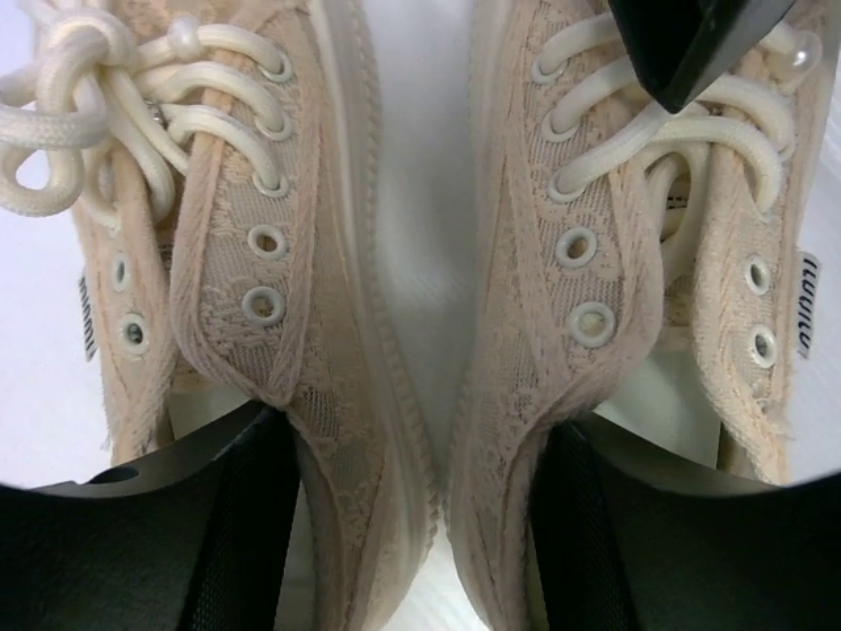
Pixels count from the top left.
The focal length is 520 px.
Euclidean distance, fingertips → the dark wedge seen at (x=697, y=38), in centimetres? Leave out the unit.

10.5

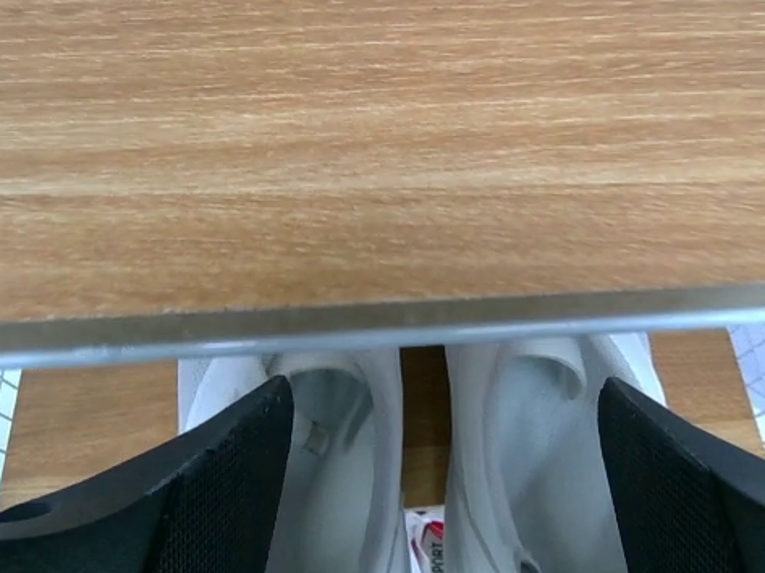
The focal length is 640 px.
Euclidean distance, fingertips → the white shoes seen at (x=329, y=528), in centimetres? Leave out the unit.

5.0

